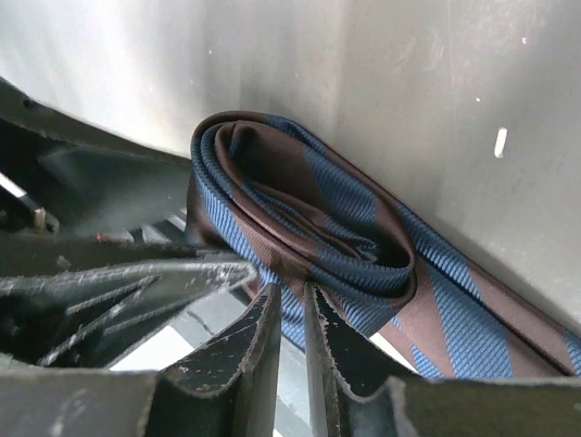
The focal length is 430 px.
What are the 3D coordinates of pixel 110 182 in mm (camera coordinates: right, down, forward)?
(-71, -14, 171)

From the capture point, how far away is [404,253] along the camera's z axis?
13.5 centimetres

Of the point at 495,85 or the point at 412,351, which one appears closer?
the point at 495,85

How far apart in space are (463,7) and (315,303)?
0.274 ft

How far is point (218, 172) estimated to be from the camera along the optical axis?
0.450 ft

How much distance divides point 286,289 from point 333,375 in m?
0.071

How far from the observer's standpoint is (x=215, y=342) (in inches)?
3.60

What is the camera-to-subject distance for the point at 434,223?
0.444 feet

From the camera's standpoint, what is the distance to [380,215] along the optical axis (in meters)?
0.139

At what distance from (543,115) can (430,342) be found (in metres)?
0.083

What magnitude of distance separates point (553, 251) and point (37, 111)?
17.2cm

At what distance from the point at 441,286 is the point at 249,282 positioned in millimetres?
69

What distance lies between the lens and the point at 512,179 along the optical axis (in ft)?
0.365

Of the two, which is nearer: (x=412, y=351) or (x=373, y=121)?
(x=373, y=121)

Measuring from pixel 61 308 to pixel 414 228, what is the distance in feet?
0.393

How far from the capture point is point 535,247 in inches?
4.51

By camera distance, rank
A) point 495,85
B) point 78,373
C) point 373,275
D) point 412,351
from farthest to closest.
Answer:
point 412,351 → point 373,275 → point 495,85 → point 78,373

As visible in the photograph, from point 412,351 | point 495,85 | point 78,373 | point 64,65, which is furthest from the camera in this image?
point 64,65

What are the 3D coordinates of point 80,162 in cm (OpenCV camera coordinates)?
(-7.8, -2.1, 16.0)

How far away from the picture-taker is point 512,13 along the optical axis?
0.310ft

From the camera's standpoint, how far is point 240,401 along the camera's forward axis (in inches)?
2.14

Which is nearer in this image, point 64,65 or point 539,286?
point 539,286

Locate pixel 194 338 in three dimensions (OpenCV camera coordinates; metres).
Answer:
(-0.079, 0.099, 0.350)
